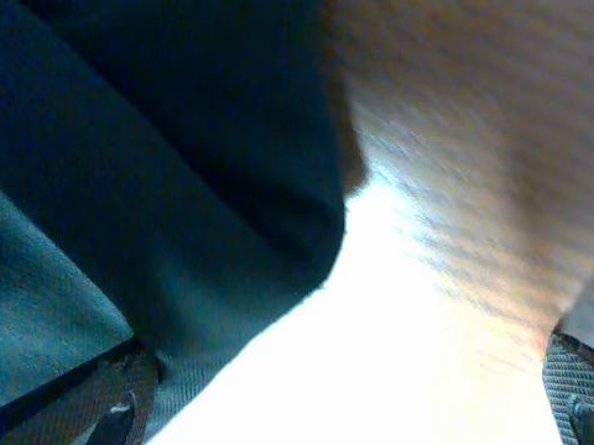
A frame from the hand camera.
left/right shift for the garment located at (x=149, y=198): 0.038 m to the left
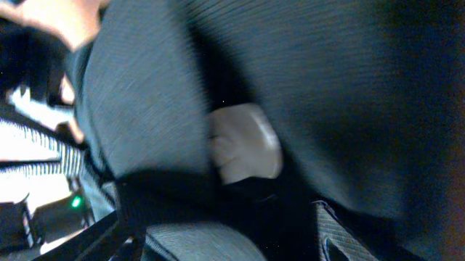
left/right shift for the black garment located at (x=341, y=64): 0.033 m to the right
